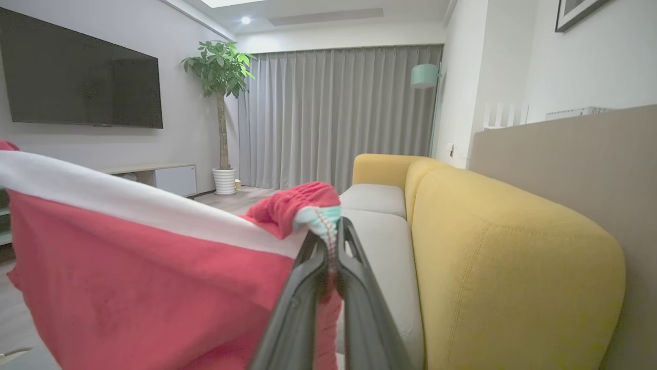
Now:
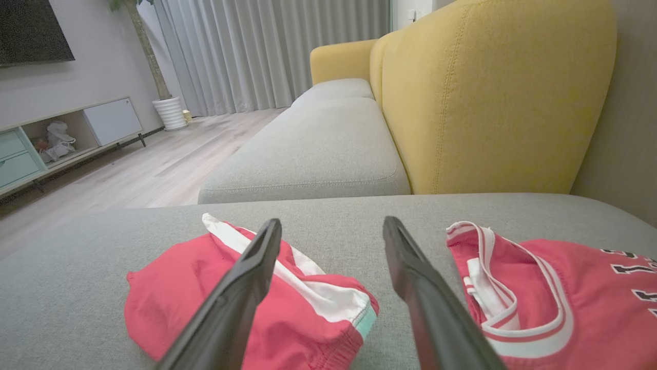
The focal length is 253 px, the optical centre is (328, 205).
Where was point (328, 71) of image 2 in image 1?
[368, 175]
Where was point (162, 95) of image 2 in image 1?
[222, 165]
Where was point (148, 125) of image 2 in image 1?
[202, 187]
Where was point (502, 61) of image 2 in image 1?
[514, 280]
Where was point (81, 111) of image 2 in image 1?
[153, 170]
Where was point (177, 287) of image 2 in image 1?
out of view
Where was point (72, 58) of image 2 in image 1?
[160, 127]
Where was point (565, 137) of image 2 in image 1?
[575, 354]
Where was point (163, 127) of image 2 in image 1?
[214, 191]
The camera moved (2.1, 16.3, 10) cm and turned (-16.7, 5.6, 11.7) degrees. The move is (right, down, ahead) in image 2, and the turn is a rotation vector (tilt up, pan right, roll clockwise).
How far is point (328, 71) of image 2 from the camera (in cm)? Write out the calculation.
Match in image 1: (368, 175)
Lens distortion: small
Corrected for the turn = (368, 175) rotated by (16.7, -5.6, -11.7) degrees = (330, 91)
Shift in y = 91 - 71 = 20 px
Pixels from centre = 91 - 205 = -114 px
Depth = (focal length * move down - pixels from centre * move ahead) / shift = (253 * 16.3 - (-114) * 10) / 20 = (4123.9 - (-1140)) / 20 = 5263.9 / 20 = 263.2 cm
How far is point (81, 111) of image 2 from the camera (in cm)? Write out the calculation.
Match in image 1: (153, 170)
Lens distortion: too large to triangulate
Depth ≈ 197.5 cm
